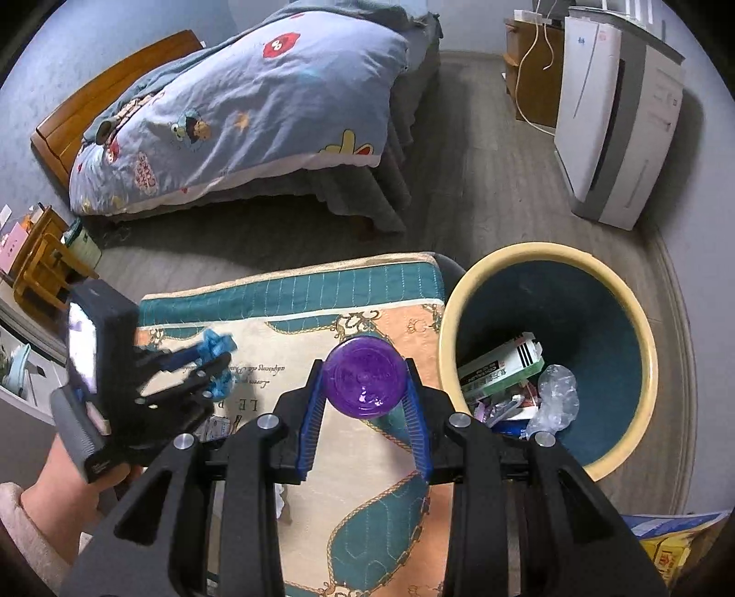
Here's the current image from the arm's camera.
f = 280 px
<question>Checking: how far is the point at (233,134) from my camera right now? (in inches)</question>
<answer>17.6 inches</answer>
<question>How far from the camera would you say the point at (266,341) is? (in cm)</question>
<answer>31.8 centimetres</answer>
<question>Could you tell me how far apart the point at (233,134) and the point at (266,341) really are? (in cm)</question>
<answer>42.5 centimetres</answer>
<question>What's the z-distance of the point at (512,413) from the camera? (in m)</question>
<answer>0.340 metres</answer>
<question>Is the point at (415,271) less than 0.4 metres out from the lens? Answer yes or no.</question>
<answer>Yes</answer>
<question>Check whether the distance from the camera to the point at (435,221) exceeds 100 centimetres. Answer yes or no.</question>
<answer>No</answer>
